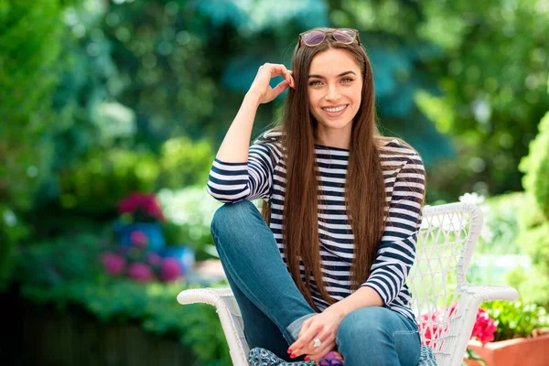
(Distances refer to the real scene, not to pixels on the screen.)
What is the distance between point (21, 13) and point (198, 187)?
8.34m

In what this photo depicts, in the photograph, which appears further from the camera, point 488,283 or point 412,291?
point 488,283

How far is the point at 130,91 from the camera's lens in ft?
40.2

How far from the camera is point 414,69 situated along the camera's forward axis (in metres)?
12.0

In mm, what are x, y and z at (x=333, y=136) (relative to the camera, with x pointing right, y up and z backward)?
(198, 155, -2496)

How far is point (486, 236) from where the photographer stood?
11.2ft

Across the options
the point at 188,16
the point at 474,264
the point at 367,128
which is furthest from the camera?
the point at 188,16

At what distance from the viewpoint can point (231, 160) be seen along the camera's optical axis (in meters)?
2.22

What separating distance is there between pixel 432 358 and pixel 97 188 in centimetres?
777

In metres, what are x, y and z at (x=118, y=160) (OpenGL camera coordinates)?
(-2.50, 0.36, -11.91)

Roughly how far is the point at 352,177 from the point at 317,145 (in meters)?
0.18

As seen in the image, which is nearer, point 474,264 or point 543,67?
point 474,264

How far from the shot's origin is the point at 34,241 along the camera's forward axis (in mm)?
7836

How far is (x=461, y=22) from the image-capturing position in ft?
49.8

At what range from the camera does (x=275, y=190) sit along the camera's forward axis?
2.44 metres

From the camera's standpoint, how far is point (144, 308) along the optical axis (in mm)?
5320

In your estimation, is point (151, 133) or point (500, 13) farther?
point (500, 13)

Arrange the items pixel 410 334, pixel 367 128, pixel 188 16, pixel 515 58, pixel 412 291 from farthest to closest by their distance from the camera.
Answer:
pixel 515 58 → pixel 188 16 → pixel 412 291 → pixel 367 128 → pixel 410 334

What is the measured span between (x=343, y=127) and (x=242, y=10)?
8056 mm

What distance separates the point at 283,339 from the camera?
2.21 m

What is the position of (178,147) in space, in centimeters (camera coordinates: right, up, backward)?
(-214, 79, -1661)

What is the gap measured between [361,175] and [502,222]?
362 cm

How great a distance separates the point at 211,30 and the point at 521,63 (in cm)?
642
